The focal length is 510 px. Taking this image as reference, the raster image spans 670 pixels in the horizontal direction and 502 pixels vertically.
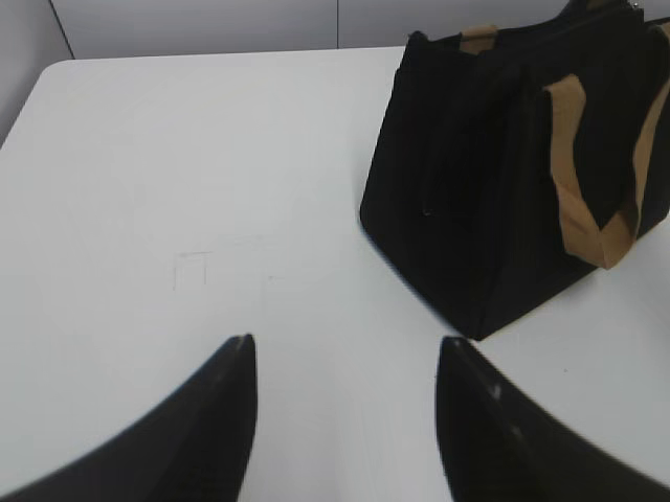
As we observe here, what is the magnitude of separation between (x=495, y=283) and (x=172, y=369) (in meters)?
0.248

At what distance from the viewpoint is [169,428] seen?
0.259ft

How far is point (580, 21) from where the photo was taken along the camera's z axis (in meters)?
0.297

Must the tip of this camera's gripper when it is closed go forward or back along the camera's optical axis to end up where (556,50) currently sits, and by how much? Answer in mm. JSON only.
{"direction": "forward", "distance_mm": 170}

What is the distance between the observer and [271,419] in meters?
0.365

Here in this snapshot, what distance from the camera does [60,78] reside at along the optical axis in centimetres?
69.5

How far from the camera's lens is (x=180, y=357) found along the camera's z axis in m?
0.401

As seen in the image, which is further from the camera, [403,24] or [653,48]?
[403,24]

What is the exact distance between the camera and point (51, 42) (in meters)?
0.740

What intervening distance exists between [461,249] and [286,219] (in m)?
0.193

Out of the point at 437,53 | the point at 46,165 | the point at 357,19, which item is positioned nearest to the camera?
the point at 437,53

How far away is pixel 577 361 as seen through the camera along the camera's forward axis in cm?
38.7

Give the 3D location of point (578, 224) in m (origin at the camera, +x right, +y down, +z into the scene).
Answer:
(0.159, -0.008, 0.343)

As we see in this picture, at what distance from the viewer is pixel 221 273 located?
0.456 m

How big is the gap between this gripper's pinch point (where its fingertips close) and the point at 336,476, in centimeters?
25.1

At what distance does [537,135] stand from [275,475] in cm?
26.8

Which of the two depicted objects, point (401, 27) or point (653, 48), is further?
point (401, 27)

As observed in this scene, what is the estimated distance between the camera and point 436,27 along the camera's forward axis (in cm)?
75.6

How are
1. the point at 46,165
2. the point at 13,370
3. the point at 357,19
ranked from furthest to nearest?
1. the point at 357,19
2. the point at 46,165
3. the point at 13,370

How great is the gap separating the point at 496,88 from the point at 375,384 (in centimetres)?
22.1

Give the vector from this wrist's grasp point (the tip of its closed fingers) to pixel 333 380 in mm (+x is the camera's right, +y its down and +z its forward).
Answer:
(-6, 75, 263)

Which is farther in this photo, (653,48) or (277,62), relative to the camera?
(277,62)

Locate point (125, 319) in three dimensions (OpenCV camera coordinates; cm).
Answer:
(-17.6, 6.9, 42.6)

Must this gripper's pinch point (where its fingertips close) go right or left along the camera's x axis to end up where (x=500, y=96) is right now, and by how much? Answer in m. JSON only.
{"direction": "right", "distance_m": 0.089}

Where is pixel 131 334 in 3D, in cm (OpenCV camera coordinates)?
(-16.7, 7.9, 41.7)

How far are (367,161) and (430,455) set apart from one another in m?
0.310

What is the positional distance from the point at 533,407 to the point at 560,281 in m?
0.341
